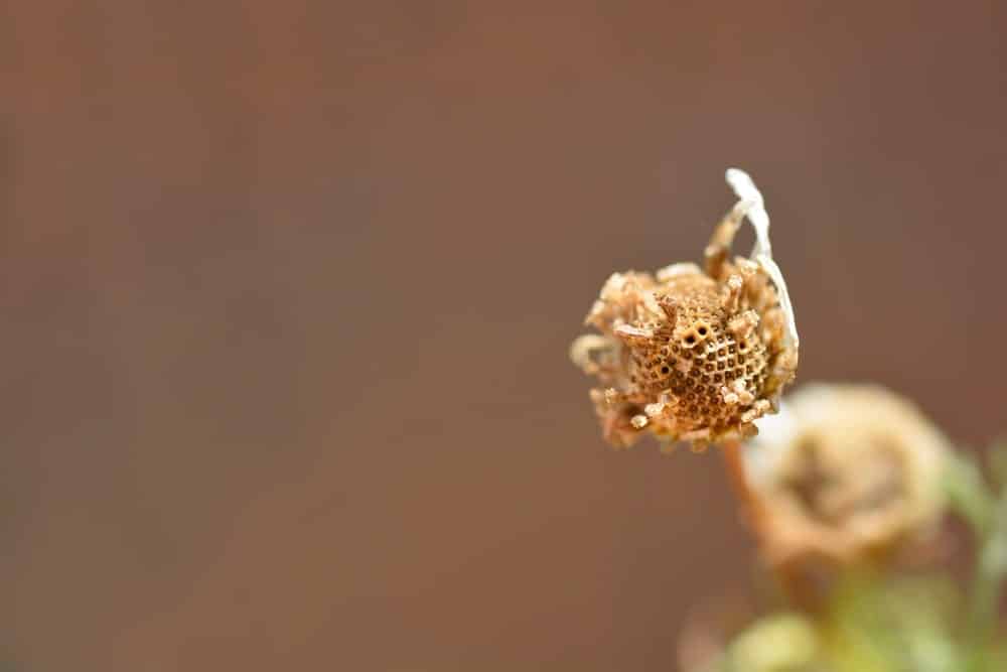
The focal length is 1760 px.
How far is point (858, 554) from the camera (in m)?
0.126
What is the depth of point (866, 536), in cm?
12.4
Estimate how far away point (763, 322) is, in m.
0.092
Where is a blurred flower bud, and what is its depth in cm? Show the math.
Position in the image: (845, 474)
Edges: (760, 498), (948, 443)
Span in the image = sqrt((948 - 760)^2 + (498 - 443)^2) = 196 px
Real span ≈ 1.4 cm
Distance from the camera = focal length * real span / span in the image = 1760 * 1.4 / 196 = 12.6 cm
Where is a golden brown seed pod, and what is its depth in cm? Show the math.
Position in the image: (693, 341)
Edges: (610, 441), (767, 216)
Span in the image = sqrt((767 - 610)^2 + (441 - 216)^2) = 274 px
Real span ≈ 1.4 cm
Distance from the camera = focal length * real span / span in the image = 1760 * 1.4 / 274 = 9.0 cm
